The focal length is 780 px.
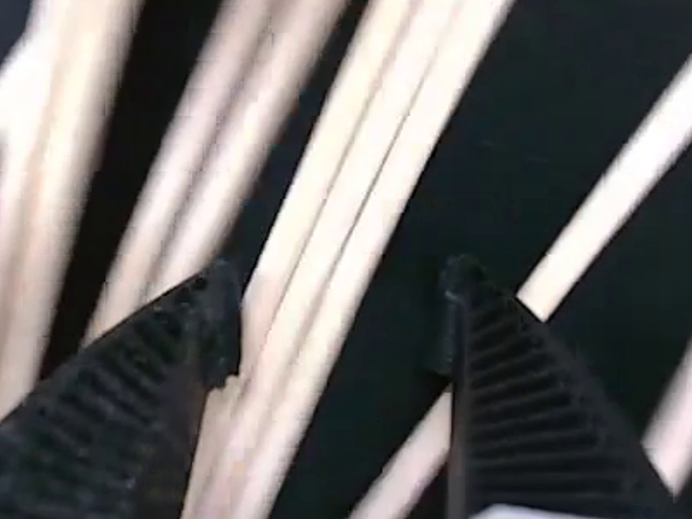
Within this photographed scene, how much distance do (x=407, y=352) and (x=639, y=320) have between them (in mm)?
37

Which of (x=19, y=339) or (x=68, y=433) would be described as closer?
(x=68, y=433)

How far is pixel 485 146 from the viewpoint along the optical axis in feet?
0.413

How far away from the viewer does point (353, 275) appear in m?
0.132

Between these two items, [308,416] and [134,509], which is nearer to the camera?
[134,509]

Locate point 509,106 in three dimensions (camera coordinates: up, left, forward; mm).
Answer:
(24, -26, 124)

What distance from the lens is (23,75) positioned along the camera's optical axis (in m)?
0.128

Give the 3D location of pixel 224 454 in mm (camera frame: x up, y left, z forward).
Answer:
(-34, 22, 141)

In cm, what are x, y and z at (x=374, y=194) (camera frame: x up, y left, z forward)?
(1.1, -0.5, 12.9)

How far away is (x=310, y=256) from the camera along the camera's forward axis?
0.132 metres

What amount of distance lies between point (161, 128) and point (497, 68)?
2.19 inches

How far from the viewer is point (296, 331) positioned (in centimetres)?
13.5

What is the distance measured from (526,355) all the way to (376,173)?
0.037 meters

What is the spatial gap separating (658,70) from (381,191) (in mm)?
46

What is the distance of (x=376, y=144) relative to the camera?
0.127 metres

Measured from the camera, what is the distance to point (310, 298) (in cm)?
13.4

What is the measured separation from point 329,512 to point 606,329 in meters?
0.057

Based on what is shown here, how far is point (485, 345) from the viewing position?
11.4cm

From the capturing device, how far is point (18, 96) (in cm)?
12.9

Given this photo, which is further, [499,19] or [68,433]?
[499,19]

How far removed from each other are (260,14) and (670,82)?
0.064 m
